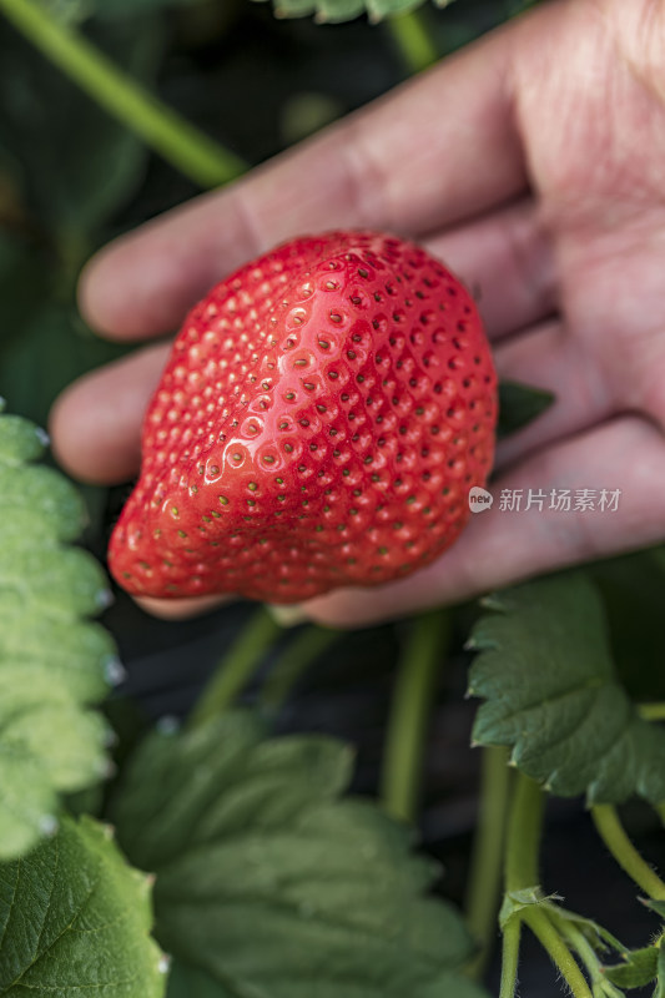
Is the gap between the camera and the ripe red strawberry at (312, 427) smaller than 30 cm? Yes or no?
Yes
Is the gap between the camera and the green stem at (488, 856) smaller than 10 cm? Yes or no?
No
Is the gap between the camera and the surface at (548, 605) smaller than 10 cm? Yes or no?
No
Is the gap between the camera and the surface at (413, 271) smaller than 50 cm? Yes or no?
Yes
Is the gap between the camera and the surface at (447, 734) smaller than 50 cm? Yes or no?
Yes
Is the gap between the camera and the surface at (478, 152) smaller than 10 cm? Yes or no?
No
